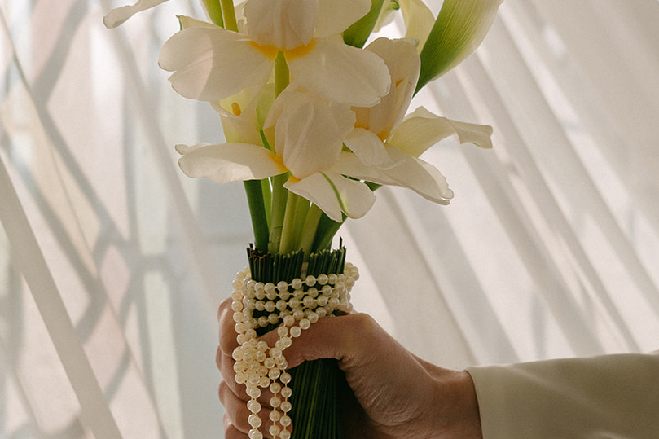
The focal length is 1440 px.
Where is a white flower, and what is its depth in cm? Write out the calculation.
Position in the image: (275, 32)
Edges: (160, 56), (377, 56)
Size in pixels = 377 − 160 = 217 px
True size ≈ 11.9 cm
Distance = focal length × true size / size in pixels = 1440 × 11.9 / 217 = 79.0 cm
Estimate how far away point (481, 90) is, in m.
1.201
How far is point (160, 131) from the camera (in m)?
1.132
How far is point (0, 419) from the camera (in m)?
1.067
